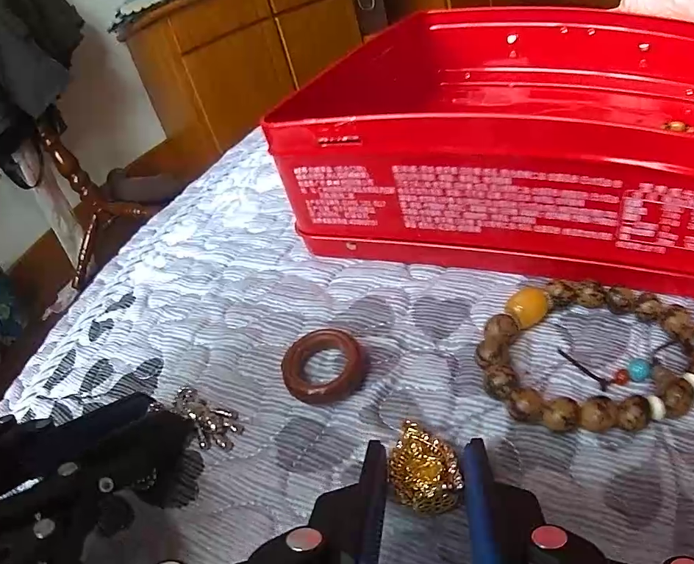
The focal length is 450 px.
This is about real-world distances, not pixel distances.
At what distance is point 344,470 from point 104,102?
6.186 ft

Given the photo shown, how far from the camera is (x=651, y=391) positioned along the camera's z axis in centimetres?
11.5

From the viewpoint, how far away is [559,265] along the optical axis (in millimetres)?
155

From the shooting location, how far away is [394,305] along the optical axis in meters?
0.175

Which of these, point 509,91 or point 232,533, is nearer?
point 232,533

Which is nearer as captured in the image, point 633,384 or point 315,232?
point 633,384

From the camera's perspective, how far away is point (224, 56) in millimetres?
1380

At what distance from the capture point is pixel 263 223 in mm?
250

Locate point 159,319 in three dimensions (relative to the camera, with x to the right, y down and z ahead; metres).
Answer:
(-0.095, 0.016, 0.214)

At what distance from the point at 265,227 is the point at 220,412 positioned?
0.385 feet

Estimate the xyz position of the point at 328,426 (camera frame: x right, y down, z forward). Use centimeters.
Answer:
(-0.7, 4.7, 14.3)

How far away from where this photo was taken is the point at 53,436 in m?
0.129

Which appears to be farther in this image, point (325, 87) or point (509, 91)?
point (509, 91)

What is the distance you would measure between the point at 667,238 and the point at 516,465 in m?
0.093

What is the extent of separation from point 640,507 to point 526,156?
0.112m

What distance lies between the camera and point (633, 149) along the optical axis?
0.371 ft

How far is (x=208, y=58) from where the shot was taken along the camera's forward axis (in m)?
1.345

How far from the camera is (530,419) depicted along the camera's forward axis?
120mm

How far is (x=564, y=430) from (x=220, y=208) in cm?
23.8

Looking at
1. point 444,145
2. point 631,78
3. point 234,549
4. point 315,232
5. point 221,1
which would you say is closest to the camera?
point 234,549

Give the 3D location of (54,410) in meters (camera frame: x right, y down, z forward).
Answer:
(-0.152, 0.058, 0.188)

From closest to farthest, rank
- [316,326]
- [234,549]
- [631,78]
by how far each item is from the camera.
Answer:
[234,549] < [316,326] < [631,78]

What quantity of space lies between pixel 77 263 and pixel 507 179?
5.381 feet
